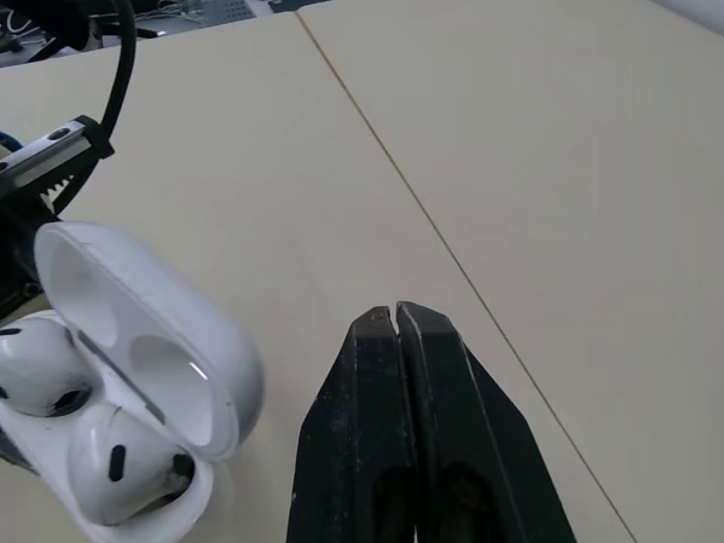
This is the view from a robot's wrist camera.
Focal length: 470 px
Out of the spot at (32, 321) and the spot at (349, 96), which one is the farther away?
Answer: spot at (349, 96)
What depth would a depth sensor at the camera report for the spot at (349, 157)? Report lengths in meters. Leave out the unit.
Answer: 0.399
I'd like to know the distance between the spot at (114, 94) and the spot at (293, 263). Report lengths in meters. Leave out the unit.
Answer: 0.162
I'm trying to figure out how much farther back the spot at (306, 45) is than the spot at (113, 117). Any idea? Report lengths in meters. Leave out the unit.
Answer: 0.361
Along the viewing direction, how far away is the spot at (114, 94)? Report lengths in meters. Leave out the unit.
Answer: 0.181
